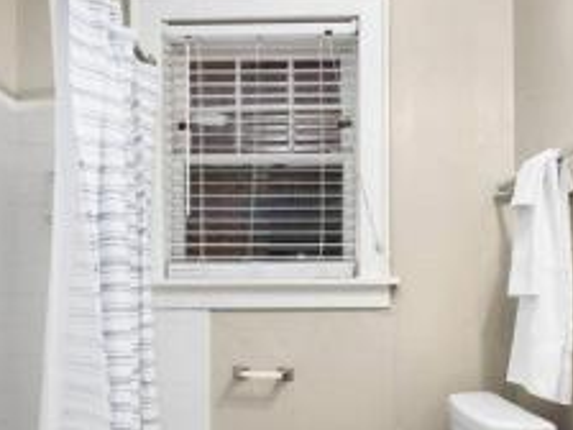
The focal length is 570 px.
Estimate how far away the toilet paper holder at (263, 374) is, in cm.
188.8
